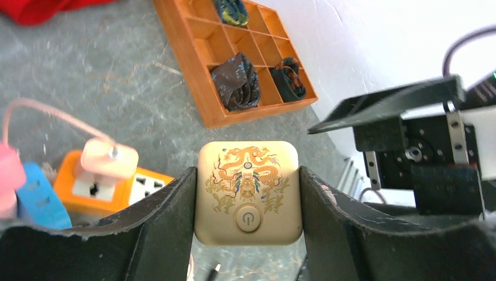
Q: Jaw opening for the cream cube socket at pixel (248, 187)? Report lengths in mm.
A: roughly 55 millimetres
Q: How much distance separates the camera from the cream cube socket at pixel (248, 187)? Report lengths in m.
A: I'd estimate 0.135 metres.
